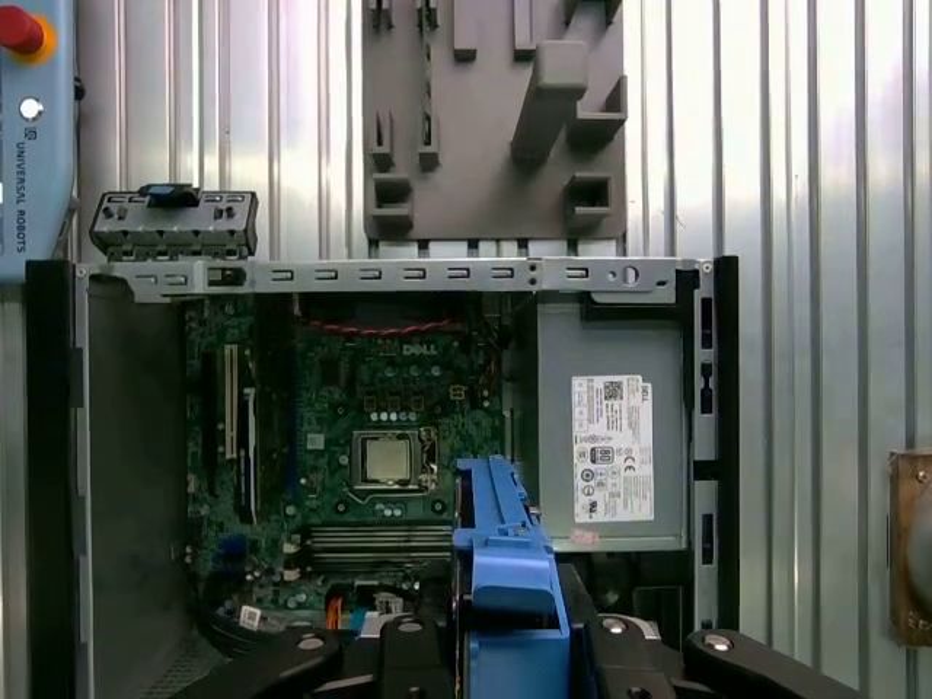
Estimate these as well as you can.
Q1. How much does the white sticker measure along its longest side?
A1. About 77 mm, I think.

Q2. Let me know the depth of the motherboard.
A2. The motherboard sits about 440 mm away.

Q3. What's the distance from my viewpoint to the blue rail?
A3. Maybe 129 mm.

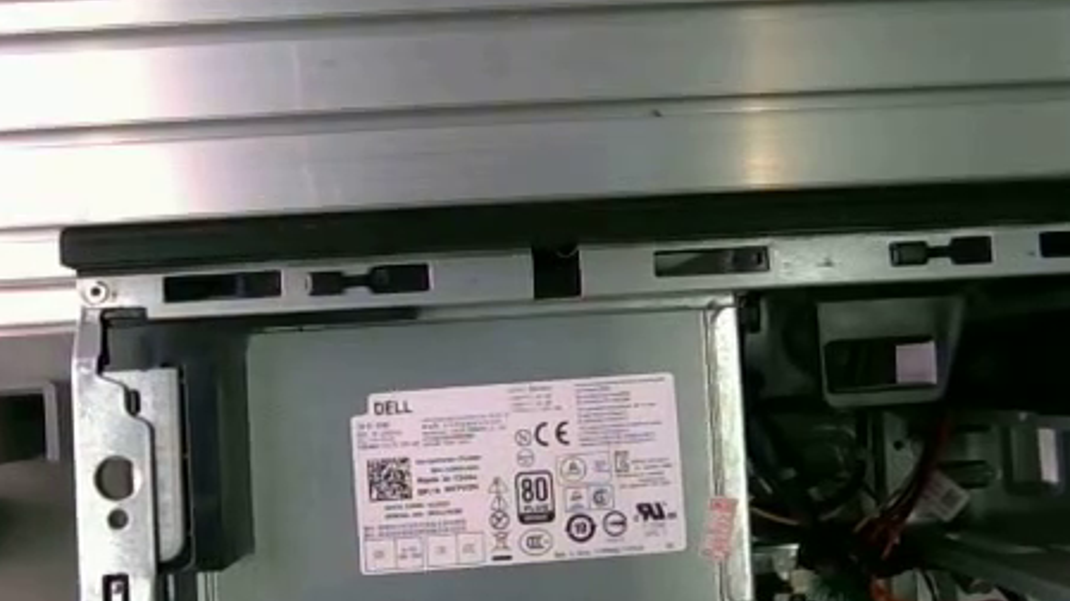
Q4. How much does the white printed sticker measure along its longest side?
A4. About 78 mm, I think.

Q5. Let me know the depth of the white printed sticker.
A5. The white printed sticker sits about 222 mm away.

